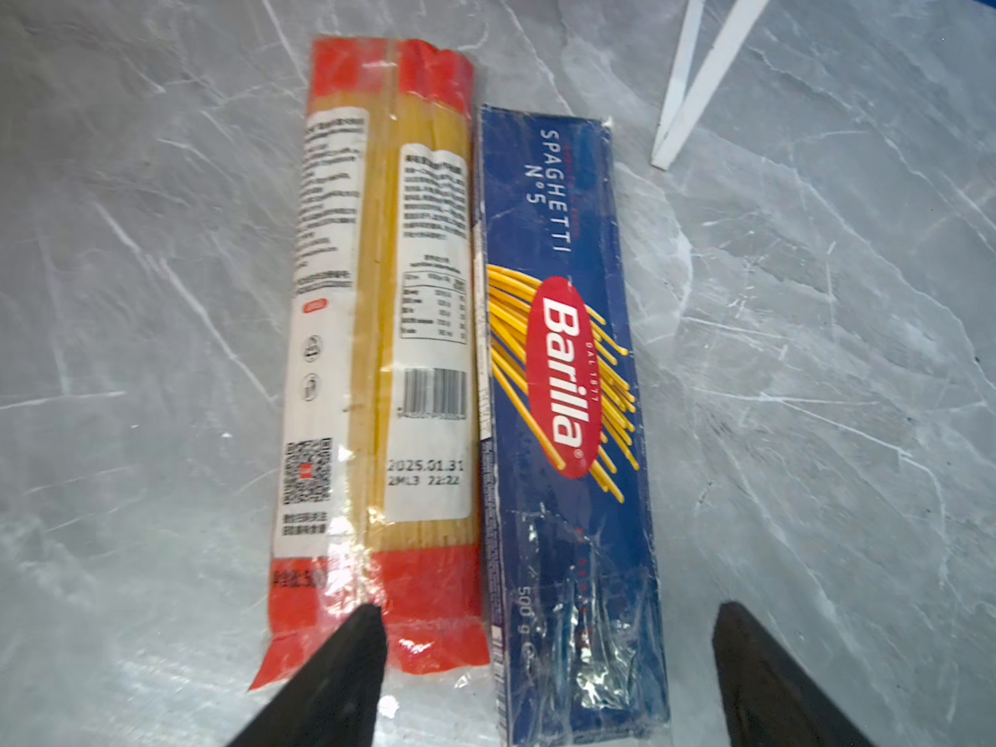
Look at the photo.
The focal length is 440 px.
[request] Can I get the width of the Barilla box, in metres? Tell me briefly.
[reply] 0.070 meters or so.
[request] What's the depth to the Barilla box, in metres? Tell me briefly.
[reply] Depth: 0.171 meters.
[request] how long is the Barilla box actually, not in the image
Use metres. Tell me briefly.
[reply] Approximately 0.259 meters.
